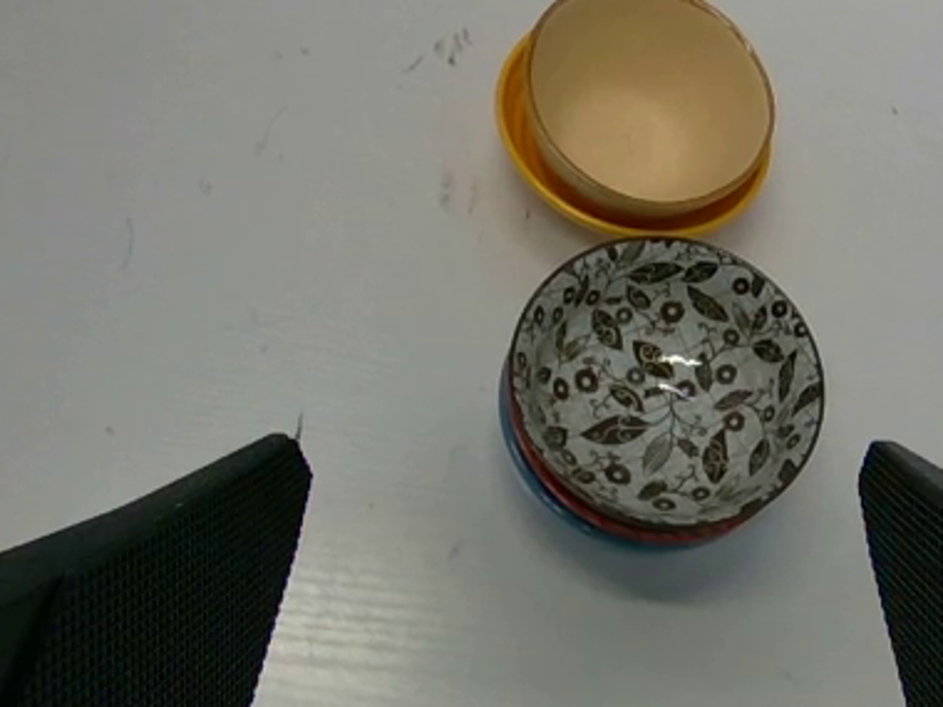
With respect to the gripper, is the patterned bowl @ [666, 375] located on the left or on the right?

Right

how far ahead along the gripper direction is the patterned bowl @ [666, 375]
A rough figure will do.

0.17 metres

